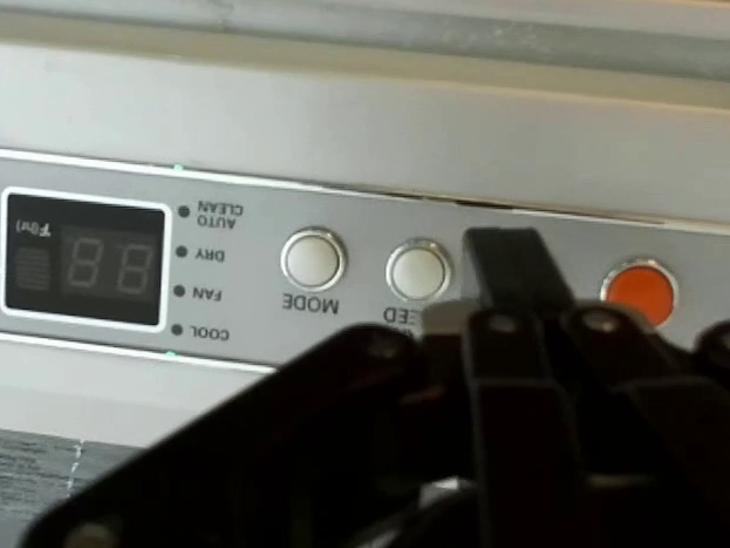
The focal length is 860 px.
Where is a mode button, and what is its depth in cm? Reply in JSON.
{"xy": [313, 259], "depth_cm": 20.8}
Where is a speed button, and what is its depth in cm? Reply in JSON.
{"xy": [418, 270], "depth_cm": 20.6}
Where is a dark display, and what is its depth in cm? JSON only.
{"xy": [86, 259], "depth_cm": 21.4}
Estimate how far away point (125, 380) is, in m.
0.219
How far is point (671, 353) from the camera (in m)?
0.123
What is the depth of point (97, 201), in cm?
21.1
